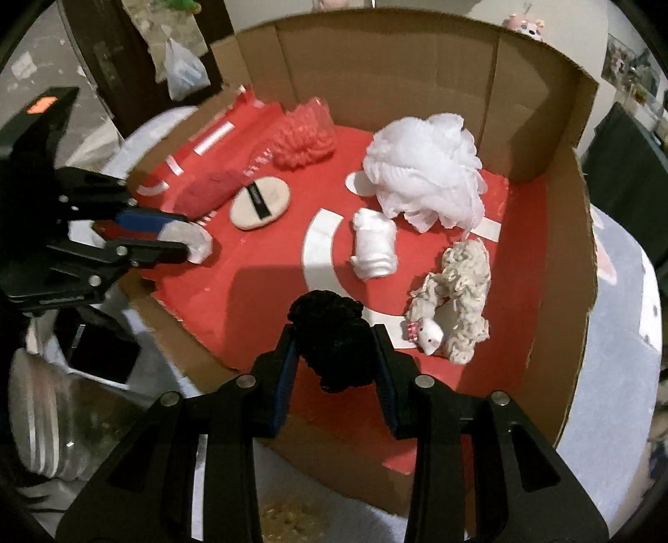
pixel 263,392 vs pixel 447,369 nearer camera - Pixel 263,392
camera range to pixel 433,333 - 5.0 inches
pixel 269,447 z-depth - 3.5 inches
